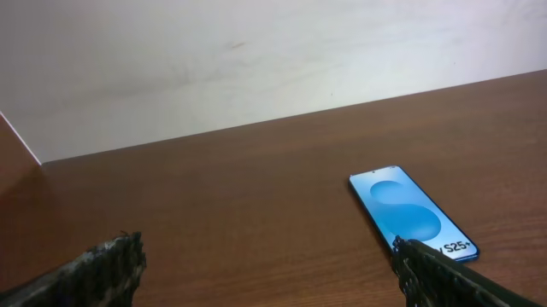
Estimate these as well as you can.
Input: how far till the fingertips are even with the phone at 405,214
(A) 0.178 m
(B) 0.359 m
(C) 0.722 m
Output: A
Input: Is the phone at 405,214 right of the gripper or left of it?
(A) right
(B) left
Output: A
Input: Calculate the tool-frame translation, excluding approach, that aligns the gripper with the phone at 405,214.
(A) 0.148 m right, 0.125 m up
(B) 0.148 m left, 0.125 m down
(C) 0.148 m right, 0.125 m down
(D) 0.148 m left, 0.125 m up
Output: C
